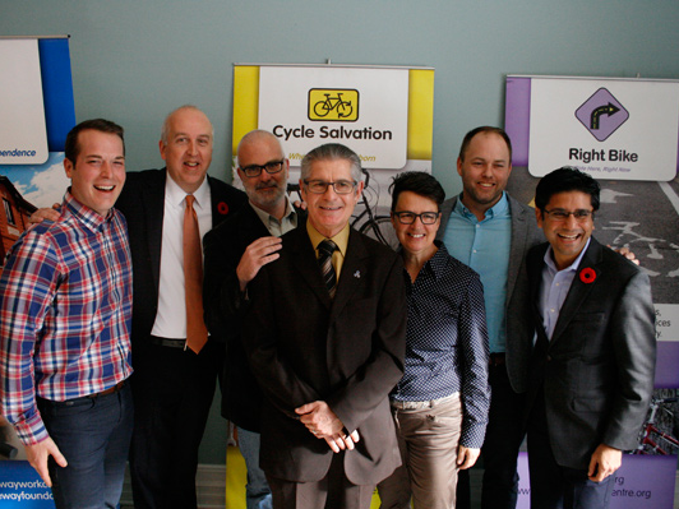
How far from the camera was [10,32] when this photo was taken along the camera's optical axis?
275cm

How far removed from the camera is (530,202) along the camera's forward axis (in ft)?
8.73

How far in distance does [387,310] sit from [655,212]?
2129 millimetres

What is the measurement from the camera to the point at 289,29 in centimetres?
267

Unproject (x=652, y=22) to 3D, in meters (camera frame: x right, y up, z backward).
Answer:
(1.94, 1.43, -2.62)

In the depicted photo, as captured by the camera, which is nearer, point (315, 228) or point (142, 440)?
point (315, 228)

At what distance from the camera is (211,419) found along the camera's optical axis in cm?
286

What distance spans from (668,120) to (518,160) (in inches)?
36.2

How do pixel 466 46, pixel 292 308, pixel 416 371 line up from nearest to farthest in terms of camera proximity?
1. pixel 292 308
2. pixel 416 371
3. pixel 466 46

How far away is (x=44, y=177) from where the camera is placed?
2683 millimetres

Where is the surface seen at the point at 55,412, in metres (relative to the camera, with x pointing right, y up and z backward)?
(-1.09, -0.61, -1.69)

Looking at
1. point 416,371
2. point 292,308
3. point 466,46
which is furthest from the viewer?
point 466,46

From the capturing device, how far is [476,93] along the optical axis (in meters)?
2.68

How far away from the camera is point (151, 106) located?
9.07ft

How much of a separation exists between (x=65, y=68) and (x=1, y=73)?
0.38 m

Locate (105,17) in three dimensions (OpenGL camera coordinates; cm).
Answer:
(-145, 147, -271)

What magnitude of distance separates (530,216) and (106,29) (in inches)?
108

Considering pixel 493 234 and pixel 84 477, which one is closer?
pixel 84 477

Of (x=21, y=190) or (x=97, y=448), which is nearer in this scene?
(x=97, y=448)

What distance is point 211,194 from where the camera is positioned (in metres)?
2.07

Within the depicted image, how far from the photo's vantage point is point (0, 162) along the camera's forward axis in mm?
2674

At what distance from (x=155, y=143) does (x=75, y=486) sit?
76.8 inches

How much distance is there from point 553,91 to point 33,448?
3117mm
